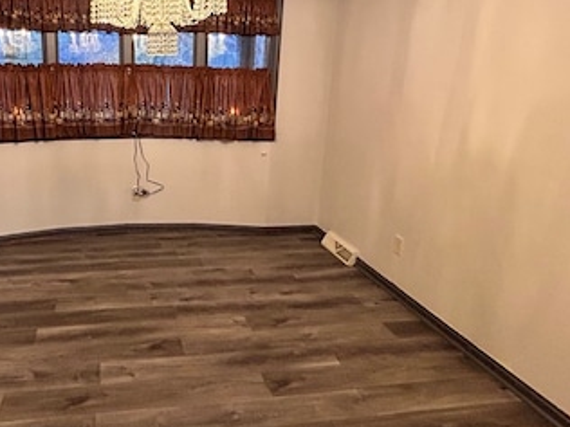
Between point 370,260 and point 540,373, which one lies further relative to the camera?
point 370,260

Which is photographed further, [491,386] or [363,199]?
[363,199]

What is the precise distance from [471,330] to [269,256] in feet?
4.82

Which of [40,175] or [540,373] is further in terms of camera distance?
[40,175]

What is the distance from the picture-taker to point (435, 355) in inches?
110

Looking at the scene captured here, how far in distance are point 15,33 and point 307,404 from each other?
317 cm

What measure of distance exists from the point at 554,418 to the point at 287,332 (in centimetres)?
119

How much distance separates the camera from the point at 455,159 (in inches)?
113

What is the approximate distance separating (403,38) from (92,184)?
2.56 m

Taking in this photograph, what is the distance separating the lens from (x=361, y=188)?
12.4ft

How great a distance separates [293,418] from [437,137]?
1768 millimetres

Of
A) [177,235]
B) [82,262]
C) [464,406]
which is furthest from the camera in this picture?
[177,235]

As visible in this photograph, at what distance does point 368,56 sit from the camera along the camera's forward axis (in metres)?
3.59

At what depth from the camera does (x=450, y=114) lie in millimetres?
2883

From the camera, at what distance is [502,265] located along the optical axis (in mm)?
2639

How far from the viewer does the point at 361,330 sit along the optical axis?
293 centimetres

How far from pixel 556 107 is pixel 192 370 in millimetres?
2005

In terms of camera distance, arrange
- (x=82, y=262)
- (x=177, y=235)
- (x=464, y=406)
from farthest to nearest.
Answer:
(x=177, y=235), (x=82, y=262), (x=464, y=406)

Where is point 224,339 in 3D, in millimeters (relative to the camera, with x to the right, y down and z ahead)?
(-357, 684, 2632)

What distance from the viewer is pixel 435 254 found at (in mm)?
3064

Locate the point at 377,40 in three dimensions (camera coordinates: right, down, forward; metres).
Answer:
(0.60, -1.23, 3.48)

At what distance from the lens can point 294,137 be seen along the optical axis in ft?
13.7

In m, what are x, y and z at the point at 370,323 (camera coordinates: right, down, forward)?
(0.45, 0.63, 3.02)
